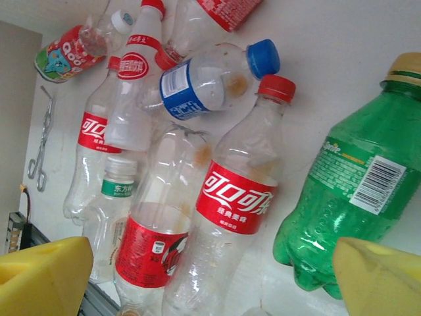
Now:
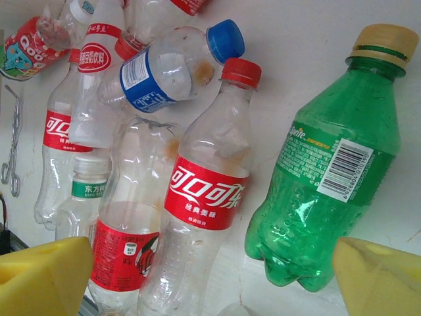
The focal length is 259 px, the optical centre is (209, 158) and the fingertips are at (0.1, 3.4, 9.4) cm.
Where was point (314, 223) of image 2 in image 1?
[345, 232]
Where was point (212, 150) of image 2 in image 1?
[246, 159]
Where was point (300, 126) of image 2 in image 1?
[335, 141]
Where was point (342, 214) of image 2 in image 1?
[372, 226]
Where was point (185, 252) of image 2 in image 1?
[214, 253]
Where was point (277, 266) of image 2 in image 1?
[305, 272]
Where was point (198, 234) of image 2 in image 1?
[228, 237]
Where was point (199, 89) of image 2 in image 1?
[233, 101]
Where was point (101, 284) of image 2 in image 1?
[128, 279]
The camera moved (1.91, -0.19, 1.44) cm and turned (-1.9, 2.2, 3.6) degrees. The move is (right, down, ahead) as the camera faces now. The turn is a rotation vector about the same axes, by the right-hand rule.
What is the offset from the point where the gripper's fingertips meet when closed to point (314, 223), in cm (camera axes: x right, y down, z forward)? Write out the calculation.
Match in image 1: (345, 232)
Lens distortion: small
Corrected for the turn = (345, 232) rotated by (1.9, -2.2, -3.6) degrees = (335, 213)
Disparity in x = 335 − 314 = 21 px
Pixels from centre = 335 − 209 = 126 px
Depth = (focal length × move right − pixels from centre × move ahead) / disparity = (259 × 1.91 − 126 × 1.44) / 21 = (494.69 − 181.44) / 21 = 313.25 / 21 = 14.9 cm
Right of the camera = (x − centre x) × depth / focal length = (314 − 209) × 14.9 / 259 = 6.0 cm
Down from the camera = (y − centre y) × depth / focal length = (223 − 158) × 14.9 / 259 = 3.7 cm
Offset = (right, down, depth) − fingertips = (6.0, 3.7, 14.9) − (0.1, 3.4, 9.4) = (5.9, 0.3, 5.5) cm
Between the fingers? no
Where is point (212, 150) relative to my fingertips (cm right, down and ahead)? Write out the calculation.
Match in image 1: (246, 159)
Lens distortion: small
Corrected for the turn = (246, 159) rotated by (1.9, -2.2, -3.6) degrees = (236, 148)
Disparity in x = 236 − 212 = 24 px
Pixels from centre = 236 − 209 = 27 px
Depth = (focal length × move right − pixels from centre × move ahead) / disparity = (259 × 1.91 − 27 × 1.44) / 24 = (494.69 − 38.88) / 24 = 455.81 / 24 = 19.0 cm
Right of the camera = (x − centre x) × depth / focal length = (212 − 209) × 19.0 / 259 = 0.2 cm
Down from the camera = (y − centre y) × depth / focal length = (150 − 158) × 19.0 / 259 = -0.6 cm
Offset = (right, down, depth) − fingertips = (0.2, -0.6, 19.0) − (0.1, 3.4, 9.4) = (0.1, -4.0, 9.6) cm
Between the fingers? no
